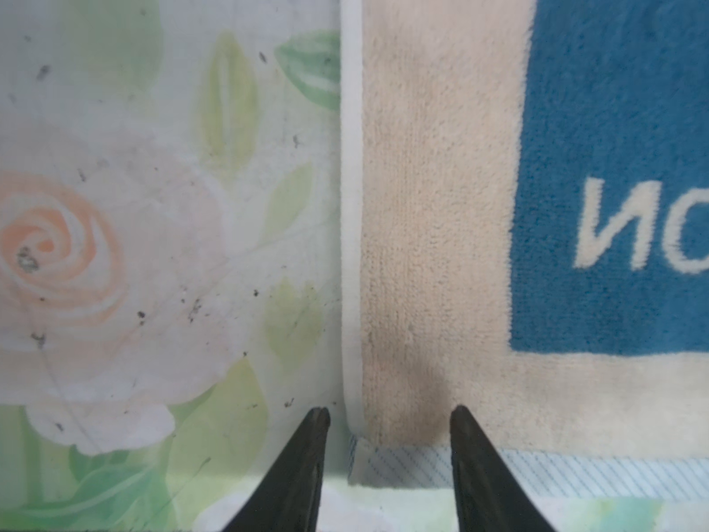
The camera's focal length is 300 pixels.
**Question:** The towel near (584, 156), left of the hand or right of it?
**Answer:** right

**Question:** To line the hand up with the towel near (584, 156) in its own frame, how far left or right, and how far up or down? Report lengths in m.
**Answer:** right by 0.060 m, up by 0.072 m

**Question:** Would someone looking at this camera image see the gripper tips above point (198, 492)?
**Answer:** yes

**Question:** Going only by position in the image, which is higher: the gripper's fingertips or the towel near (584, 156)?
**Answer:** the towel near (584, 156)

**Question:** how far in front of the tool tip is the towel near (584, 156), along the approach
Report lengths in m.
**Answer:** 0.032 m

